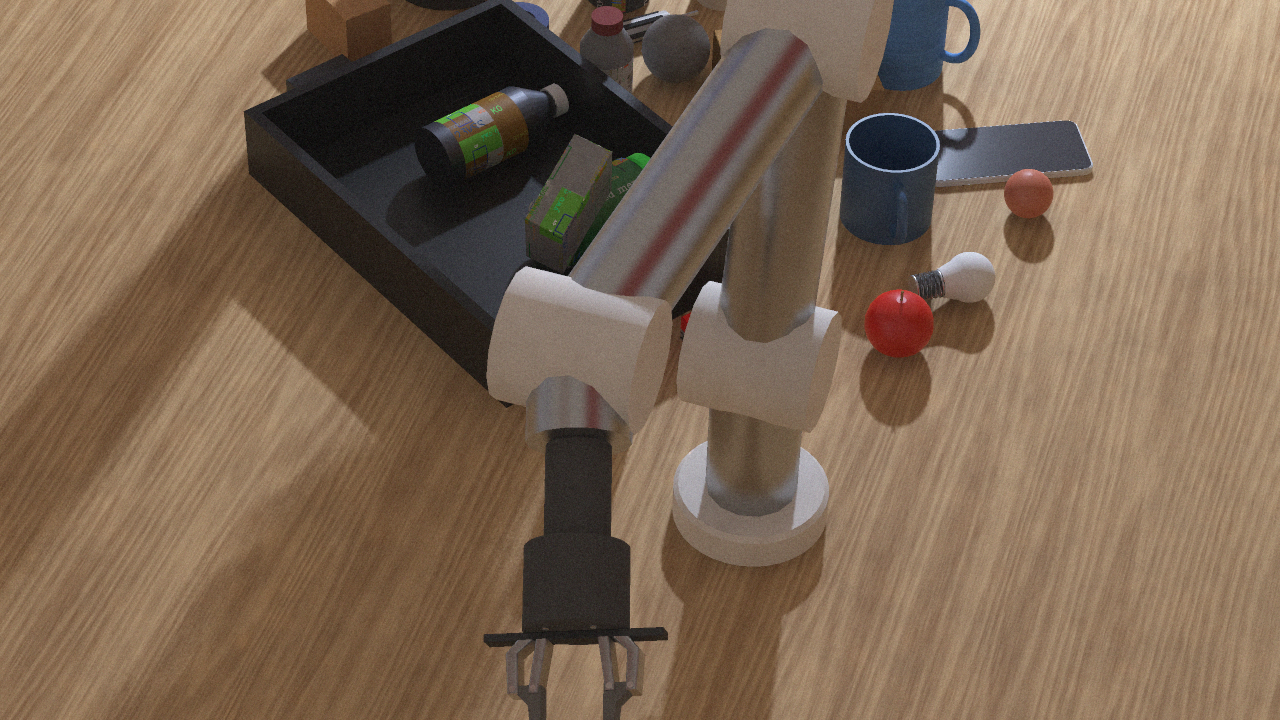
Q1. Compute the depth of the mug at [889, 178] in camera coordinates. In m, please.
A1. Approx. 2.79 metres.

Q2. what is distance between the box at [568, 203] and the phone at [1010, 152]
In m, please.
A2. Approx. 0.49 metres.

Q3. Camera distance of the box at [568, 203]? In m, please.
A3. Approx. 2.68 metres.

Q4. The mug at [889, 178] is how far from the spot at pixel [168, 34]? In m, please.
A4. Approx. 0.76 metres.

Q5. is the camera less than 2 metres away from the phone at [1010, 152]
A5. No.

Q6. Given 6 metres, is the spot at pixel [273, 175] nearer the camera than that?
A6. Yes.

